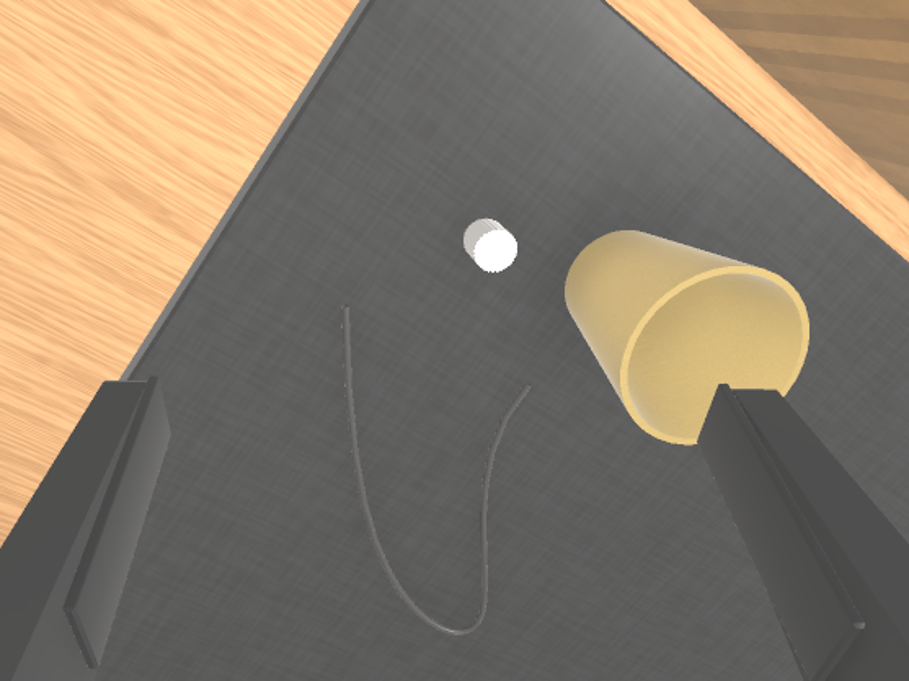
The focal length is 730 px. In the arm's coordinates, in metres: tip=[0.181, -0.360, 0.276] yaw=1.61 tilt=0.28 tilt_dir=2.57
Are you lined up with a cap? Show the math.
Cap: at (490, 245)
Spot straight below the gripper: (313, 143)
Gap right in the picture ≈ 0.077 m
Gap up in the picture ≈ -0.045 m
Picture right, in the arm's axes = (cos(yaw), sin(yaw)) = (cos(1.61), sin(1.61)) = (-0.039, 0.999)
Picture up, in the arm's axes = (-sin(yaw), cos(yaw)) = (-0.999, -0.039)
Move = gap right · picture right + gap up · picture up = 0.077 · (-0.039, 0.999) + (-0.045) · (-0.999, -0.039) = (0.042, 0.079) m
Target = tip + move = (0.181, -0.360) + (0.042, 0.079) = (0.223, -0.281) m
Length of the move = √(0.042² + 0.079²) = 0.089 m
Lined up (within 0.02 m)? 0.089 ≥ 0.02, so no
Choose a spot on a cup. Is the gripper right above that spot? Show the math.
Cup: at (684, 332)
Spot straight below the gripper: (313, 143)
Gap right in the picture ≈ 0.174 m
Gap up in the picture ≈ -0.091 m
Picture right, in the arm's axes = (cos(yaw), sin(yaw)) = (cos(1.61), sin(1.61)) = (-0.039, 0.999)
Picture up, in the arm's axes = (-sin(yaw), cos(yaw)) = (-0.999, -0.039)
Move = gap right · picture right + gap up · picture up = 0.174 · (-0.039, 0.999) + (-0.091) · (-0.999, -0.039) = (0.084, 0.177) m
Target = tip + move = (0.181, -0.360) + (0.084, 0.177) = (0.265, -0.183) m
Length of the move = √(0.084² + 0.177²) = 0.196 m
Lined up (within 0.02 m)? 0.196 ≥ 0.02, so no
